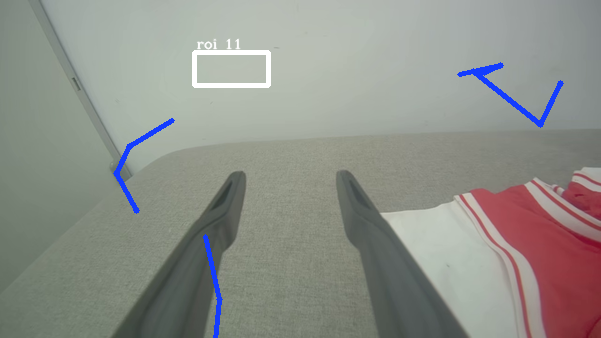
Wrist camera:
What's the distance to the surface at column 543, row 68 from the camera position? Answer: The depth of the surface at column 543, row 68 is 50.5 centimeters.
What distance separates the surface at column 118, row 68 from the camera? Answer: Relative to the camera, the surface at column 118, row 68 sits at a depth of 63.0 centimeters.
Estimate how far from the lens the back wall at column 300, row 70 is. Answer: In camera coordinates, the back wall at column 300, row 70 has a depth of 57.9 centimeters.
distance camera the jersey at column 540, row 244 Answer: The camera is separated from the jersey at column 540, row 244 by 18.9 centimeters.
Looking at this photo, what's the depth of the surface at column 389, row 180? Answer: In camera coordinates, the surface at column 389, row 180 has a depth of 30.3 centimeters.
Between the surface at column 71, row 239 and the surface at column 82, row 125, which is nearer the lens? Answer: Between the surface at column 82, row 125 and the surface at column 71, row 239, the lens is nearest to the surface at column 71, row 239.
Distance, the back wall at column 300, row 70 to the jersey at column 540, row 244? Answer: Taking depth into account, the back wall at column 300, row 70 and the jersey at column 540, row 244 are 53.7 centimeters apart.
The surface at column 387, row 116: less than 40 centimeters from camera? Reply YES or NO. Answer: NO.
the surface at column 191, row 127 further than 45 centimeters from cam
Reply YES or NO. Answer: YES.
